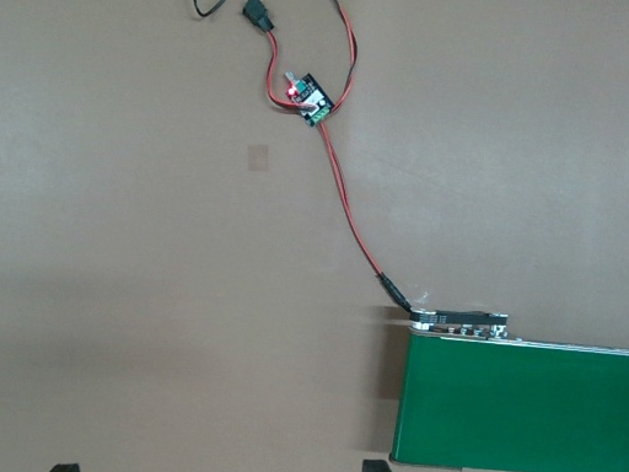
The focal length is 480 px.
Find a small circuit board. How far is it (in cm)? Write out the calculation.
Pixel: (306, 91)
Edge pixels: (288, 73), (323, 117)
Apparent span = sqrt((323 - 288)^2 + (117 - 73)^2) = 56 px
True span ≈ 6.4 cm
Depth = focal length * true span / apparent span = 480 * 6.4 / 56 = 54.9 cm
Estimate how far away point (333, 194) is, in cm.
56.1
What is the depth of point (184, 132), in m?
0.548
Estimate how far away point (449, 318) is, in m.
0.527
